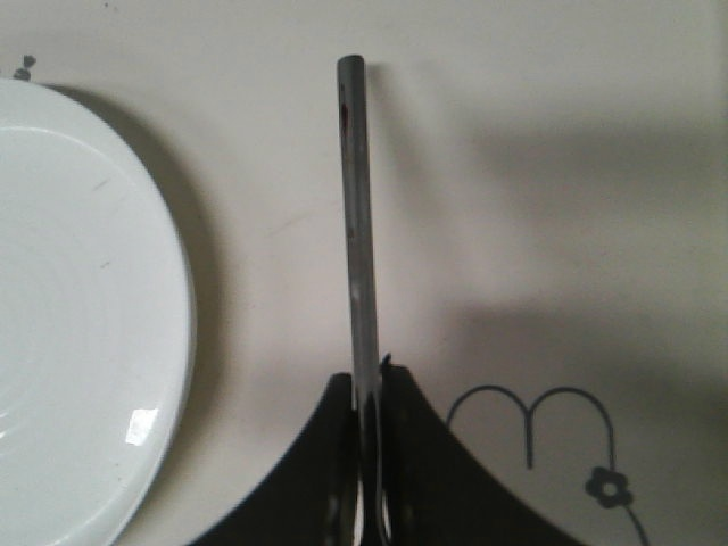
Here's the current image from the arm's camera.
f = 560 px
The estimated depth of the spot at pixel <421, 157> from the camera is 185 millimeters.
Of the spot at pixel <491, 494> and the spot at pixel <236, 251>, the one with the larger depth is the spot at pixel <236, 251>.
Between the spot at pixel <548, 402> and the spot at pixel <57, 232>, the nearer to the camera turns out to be the spot at pixel <548, 402>.
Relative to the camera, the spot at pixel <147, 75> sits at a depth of 210 millimeters.
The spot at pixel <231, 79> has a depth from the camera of 203 millimeters.
